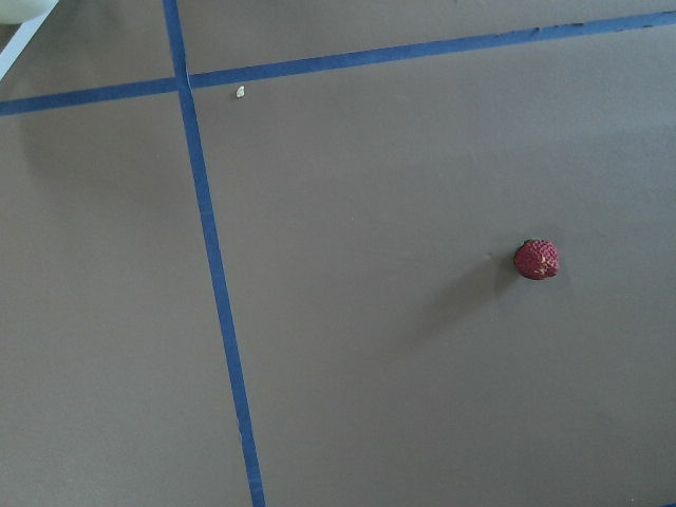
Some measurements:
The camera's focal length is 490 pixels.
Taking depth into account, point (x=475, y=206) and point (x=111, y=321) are 0.28 m apart.
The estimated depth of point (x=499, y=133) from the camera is 0.37 m.
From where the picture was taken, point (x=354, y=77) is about 0.36 m away.
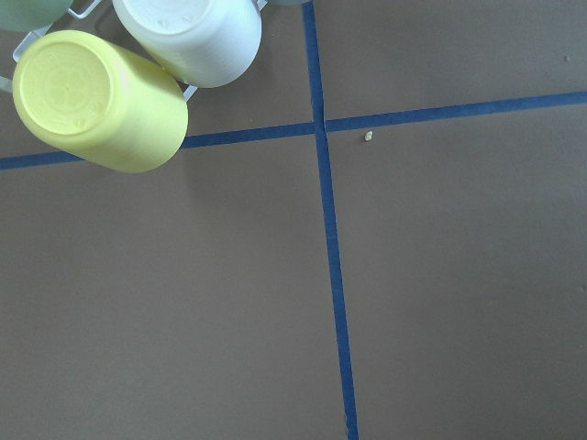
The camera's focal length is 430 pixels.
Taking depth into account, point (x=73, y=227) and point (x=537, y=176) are 0.39 m apart.
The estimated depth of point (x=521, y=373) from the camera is 0.36 m.
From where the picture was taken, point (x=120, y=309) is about 0.37 m away.
